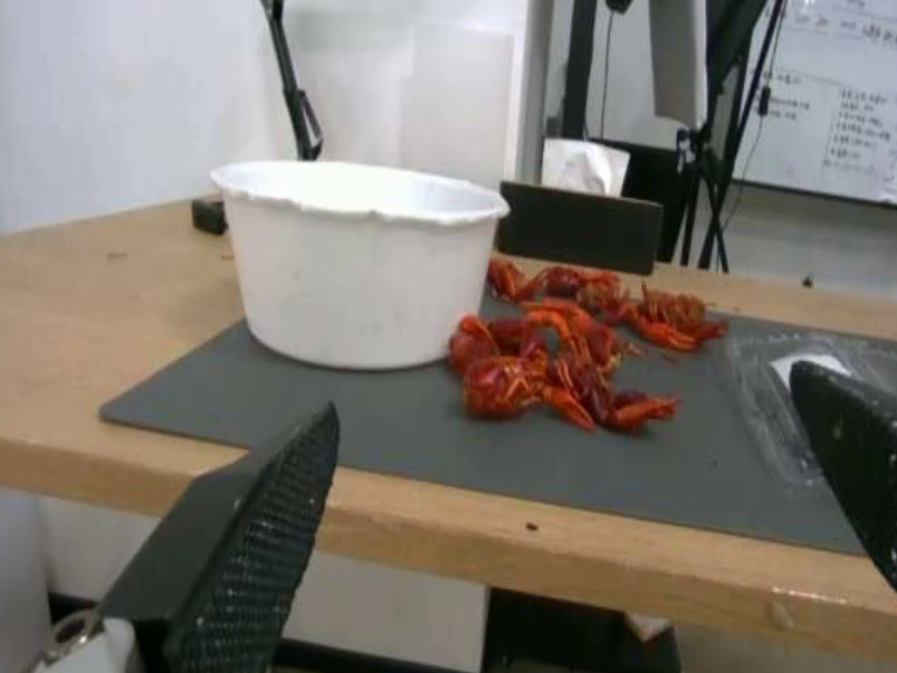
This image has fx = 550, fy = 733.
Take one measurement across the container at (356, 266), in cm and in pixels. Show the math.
Actual span ≈ 17.9 cm
Edge pixels: (234, 252), (482, 281)
Span in the image = √((482 − 234)² + (281 − 252)²) = 250 px
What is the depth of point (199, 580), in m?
0.07
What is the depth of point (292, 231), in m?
0.35
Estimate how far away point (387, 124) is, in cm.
86.8
